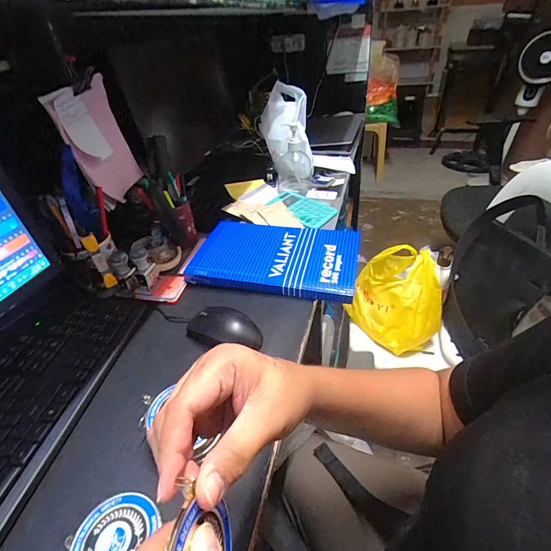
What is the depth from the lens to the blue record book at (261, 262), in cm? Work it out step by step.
Edges: (193, 254), (357, 273)
Real size across the view: about 29.9 cm
Size in pixels = sqrt((357 - 193)^2 + (273 - 254)^2) = 165 px
Focal length: about 330 px
Depth = focal length * real size / size in pixels = 330 * 29.9 / 165 = 59.8 cm
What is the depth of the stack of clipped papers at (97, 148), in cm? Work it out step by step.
Edges: (61, 88), (112, 207)
Real size across the view: about 22.2 cm
Size in pixels = sqrt((112 - 61)^2 + (207 - 88)^2) = 129 px
Depth = focal length * real size / size in pixels = 330 * 22.2 / 129 = 56.8 cm
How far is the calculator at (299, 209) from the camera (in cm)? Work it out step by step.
Edges: (271, 199), (330, 220)
Real size across the view: about 14.3 cm
Size in pixels = sqrt((330 - 271)^2 + (220 - 199)^2) = 63 px
Depth = focal length * real size / size in pixels = 330 * 14.3 / 63 = 74.9 cm
